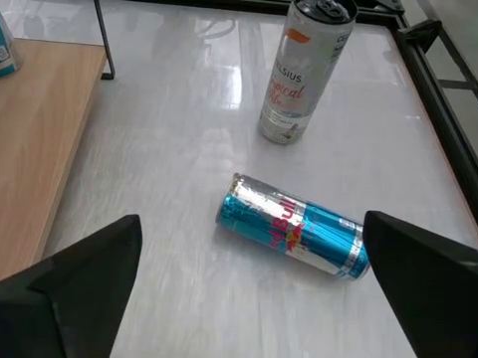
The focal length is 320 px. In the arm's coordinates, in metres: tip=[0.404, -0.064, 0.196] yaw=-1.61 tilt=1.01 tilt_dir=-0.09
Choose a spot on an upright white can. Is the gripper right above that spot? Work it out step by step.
Upright white can: at (306, 70)
Where the gripper would land: (211, 342)
Gap right in the image ≈ 0.073 m
Gap up in the image ≈ 0.204 m
Image right, in the arm's axes = (cos(yaw), sin(yaw)) = (cos(-1.61), sin(-1.61)) = (-0.039, -0.999)
Image up, in the arm's axes = (-sin(yaw), cos(yaw)) = (0.999, -0.039)
Move = gap right × image right + gap up × image up = 0.073 × (-0.039, -0.999) + 0.204 × (0.999, -0.039) = (0.201, -0.081) m
Target = tip + move = (0.404, -0.064) + (0.201, -0.081) = (0.605, -0.145) m
Length of the move = √(0.201² + (-0.081)²) = 0.217 m
Lined up (within 0.02 m)? 0.217 ≥ 0.02, so no
